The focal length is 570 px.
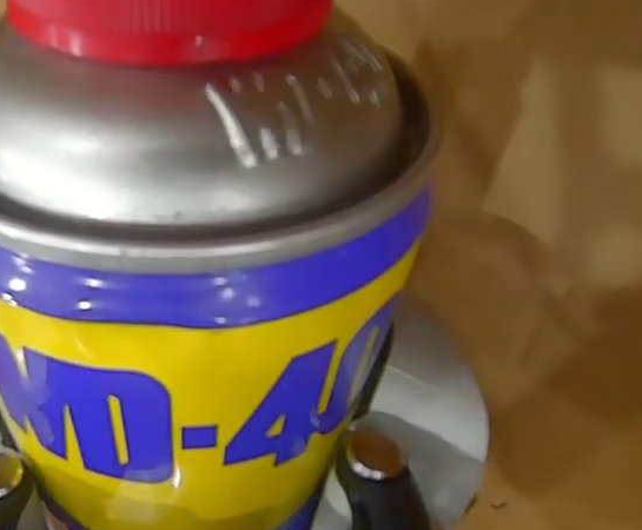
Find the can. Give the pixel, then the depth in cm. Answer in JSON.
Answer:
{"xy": [167, 300], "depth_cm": 5.5}

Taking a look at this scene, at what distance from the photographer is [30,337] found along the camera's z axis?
59mm

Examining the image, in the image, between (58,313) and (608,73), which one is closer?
(58,313)

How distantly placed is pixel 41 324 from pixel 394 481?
0.057m

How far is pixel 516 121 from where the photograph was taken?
132mm

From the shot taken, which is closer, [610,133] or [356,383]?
[356,383]

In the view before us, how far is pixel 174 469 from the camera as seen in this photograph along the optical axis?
72mm

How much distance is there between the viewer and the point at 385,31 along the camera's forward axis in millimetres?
132

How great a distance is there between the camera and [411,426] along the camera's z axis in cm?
9.8

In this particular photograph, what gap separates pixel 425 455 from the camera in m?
0.096

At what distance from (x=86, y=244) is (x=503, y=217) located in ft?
0.365

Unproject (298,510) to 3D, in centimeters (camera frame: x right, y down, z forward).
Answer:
(-0.4, 4.1, 9.1)

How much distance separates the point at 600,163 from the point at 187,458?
105 millimetres

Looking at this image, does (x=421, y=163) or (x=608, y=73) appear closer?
(x=421, y=163)

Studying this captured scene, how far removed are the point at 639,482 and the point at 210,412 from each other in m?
0.147

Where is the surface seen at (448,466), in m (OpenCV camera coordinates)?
(0.021, 0.033, 0.095)

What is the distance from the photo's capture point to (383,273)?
6.8 centimetres

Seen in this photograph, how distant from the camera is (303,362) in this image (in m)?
0.067
